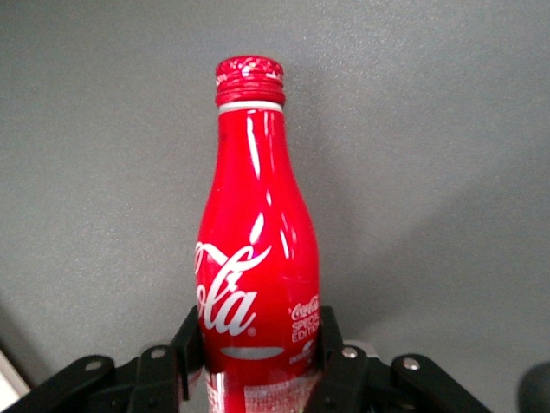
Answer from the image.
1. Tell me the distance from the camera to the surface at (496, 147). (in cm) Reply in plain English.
It's roughly 15.6 centimeters from the lens.
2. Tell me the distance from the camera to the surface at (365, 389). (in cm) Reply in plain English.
It's roughly 8.9 centimeters from the lens.
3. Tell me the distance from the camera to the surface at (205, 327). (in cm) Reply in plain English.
It's roughly 12.4 centimeters from the lens.
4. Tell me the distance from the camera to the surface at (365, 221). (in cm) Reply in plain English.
It's roughly 16.3 centimeters from the lens.
